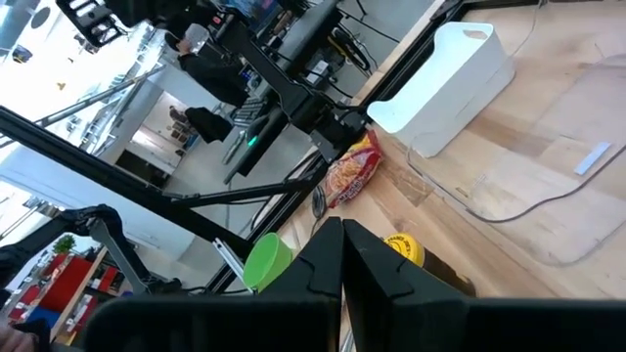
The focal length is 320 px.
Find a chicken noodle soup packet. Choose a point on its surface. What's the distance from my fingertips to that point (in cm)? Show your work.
Where the fingertips would meet: at (344, 232), depth ~ 10.9 cm
Chicken noodle soup packet: at (350, 171), depth ~ 57.7 cm
Forward = object depth - fingertip depth = 57.7 - 10.9 = 46.8 cm
Right of the fingertips ~ 5.7 cm
Down from the fingertips ~ -3.1 cm
Distance = sqrt(forward**2 + right**2 + down**2) = sqrt(46.8**2 + 5.7**2 + (-3.1)**2) = 47.2 cm
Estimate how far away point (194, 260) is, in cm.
389.2
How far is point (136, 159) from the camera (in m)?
4.534
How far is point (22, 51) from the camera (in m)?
3.349
